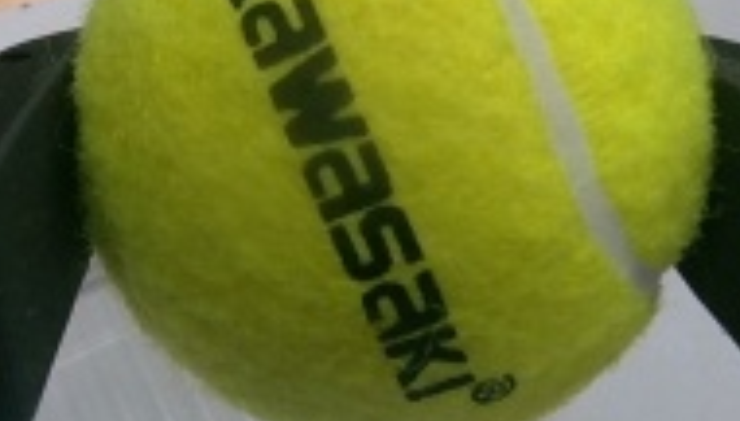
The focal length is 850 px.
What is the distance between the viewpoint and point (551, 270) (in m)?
0.081

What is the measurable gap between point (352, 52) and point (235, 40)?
1.1 centimetres

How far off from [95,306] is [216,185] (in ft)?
0.663

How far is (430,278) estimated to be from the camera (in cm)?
8.1

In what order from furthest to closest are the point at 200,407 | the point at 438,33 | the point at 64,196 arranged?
1. the point at 200,407
2. the point at 64,196
3. the point at 438,33

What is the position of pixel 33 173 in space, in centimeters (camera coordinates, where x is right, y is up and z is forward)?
(-3.5, 0.4, 8.5)

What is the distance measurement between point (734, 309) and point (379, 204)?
0.047 meters

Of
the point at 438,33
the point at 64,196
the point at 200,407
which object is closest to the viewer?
the point at 438,33

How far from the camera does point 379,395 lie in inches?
3.45

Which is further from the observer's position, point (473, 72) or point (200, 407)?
point (200, 407)

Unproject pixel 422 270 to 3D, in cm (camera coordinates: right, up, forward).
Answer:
(0.5, -0.6, 8.0)

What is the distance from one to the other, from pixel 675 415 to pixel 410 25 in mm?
227

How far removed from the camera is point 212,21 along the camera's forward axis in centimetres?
7.7

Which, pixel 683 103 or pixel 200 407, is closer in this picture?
pixel 683 103

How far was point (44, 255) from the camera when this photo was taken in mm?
89

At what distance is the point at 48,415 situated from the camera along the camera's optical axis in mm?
245

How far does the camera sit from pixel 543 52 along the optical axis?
0.077 meters

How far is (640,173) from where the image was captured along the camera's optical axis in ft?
0.270

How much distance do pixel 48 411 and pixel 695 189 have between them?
21.0 centimetres

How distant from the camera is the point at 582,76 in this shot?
78 mm

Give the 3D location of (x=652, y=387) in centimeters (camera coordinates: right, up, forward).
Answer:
(8.8, -5.5, 27.2)

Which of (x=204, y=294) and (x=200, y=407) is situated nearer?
(x=204, y=294)
